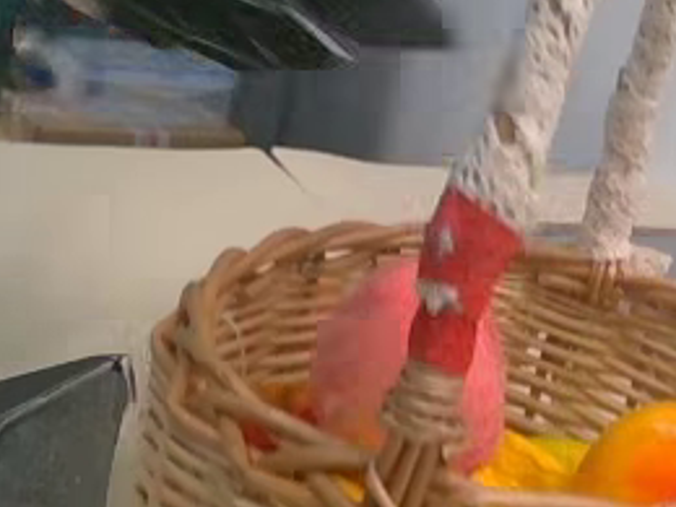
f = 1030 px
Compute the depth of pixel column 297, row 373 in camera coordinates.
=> 34.0 centimeters
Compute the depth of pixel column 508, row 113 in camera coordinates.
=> 18.7 centimeters
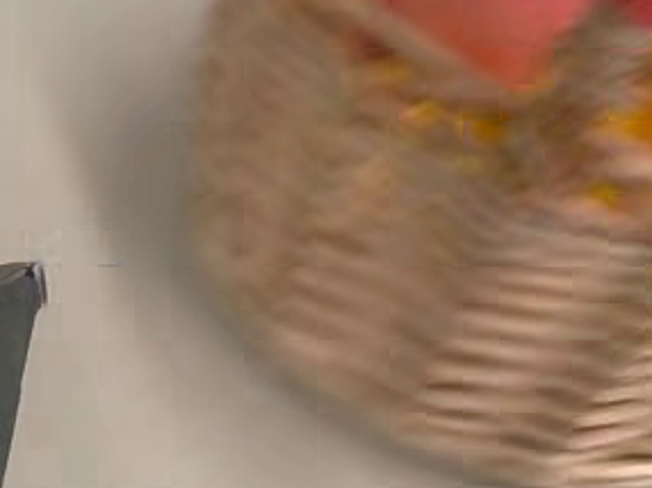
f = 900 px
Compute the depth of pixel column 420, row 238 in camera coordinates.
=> 17.5 centimeters
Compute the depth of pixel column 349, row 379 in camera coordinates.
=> 20.9 centimeters
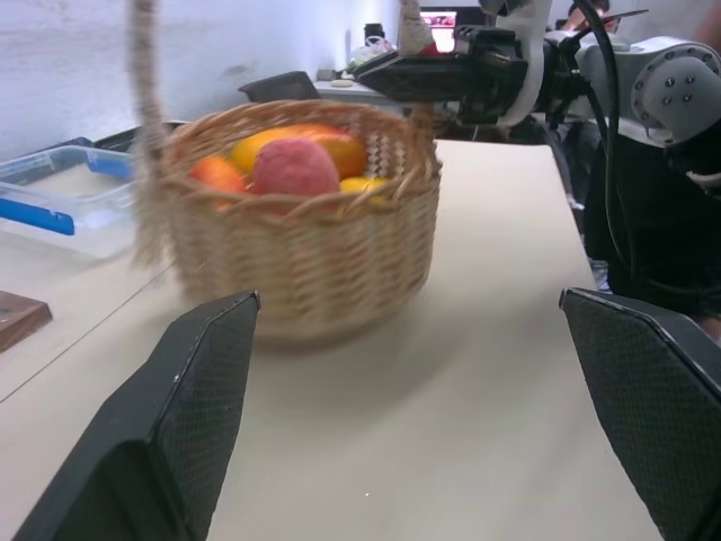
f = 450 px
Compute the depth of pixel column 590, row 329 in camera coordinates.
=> 9.0 centimeters
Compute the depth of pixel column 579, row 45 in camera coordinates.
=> 29.1 centimeters
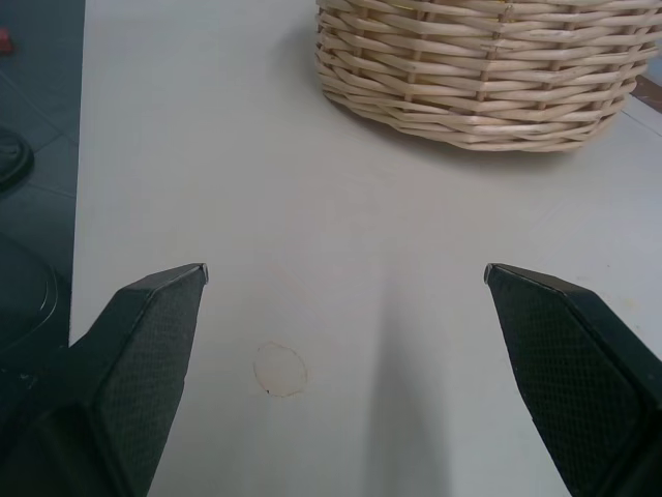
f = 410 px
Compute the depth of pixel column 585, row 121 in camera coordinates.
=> 20.9 centimeters
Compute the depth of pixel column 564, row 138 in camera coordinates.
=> 21.4 centimeters
